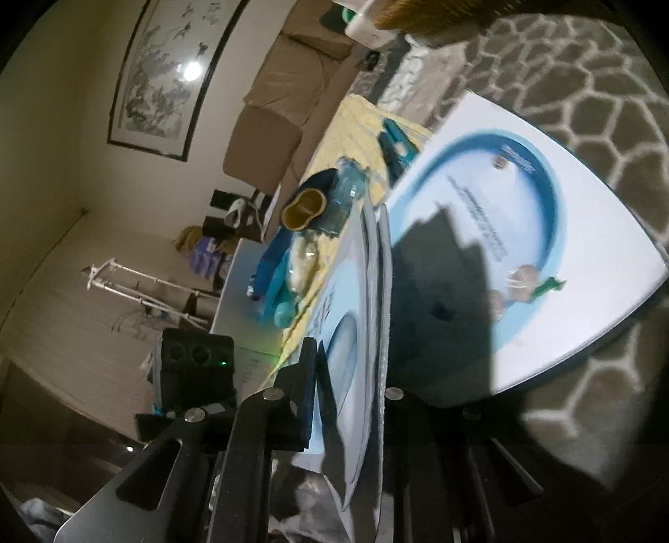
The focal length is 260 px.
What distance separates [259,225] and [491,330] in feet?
5.456

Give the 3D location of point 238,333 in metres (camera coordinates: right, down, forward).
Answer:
(-0.135, 0.085, 0.365)

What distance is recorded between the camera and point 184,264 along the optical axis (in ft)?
7.109

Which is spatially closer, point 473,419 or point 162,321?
point 473,419

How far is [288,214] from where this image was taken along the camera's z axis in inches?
11.84

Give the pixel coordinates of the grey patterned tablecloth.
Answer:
(586, 105)

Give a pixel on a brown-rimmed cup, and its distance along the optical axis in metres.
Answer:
[303,209], 0.300 metres

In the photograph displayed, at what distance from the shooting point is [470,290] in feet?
0.274

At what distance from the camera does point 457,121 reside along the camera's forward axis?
0.110m

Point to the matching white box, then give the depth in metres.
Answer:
[523, 234], 0.066 metres

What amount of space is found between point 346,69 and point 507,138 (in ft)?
3.975

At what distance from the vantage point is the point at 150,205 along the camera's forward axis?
201.7 centimetres

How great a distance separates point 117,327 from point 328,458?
2.149m

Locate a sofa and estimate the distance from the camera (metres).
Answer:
(284, 105), 1.339 metres

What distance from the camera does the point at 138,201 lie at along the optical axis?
196.7 centimetres

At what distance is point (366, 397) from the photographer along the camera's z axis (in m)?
0.074

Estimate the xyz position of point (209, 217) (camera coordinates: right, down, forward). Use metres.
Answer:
(-1.053, -0.527, 2.071)

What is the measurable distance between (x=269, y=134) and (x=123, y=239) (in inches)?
70.76

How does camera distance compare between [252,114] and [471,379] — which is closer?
[471,379]

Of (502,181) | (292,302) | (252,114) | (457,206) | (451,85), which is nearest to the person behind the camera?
(502,181)

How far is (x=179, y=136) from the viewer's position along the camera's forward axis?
166.2 centimetres
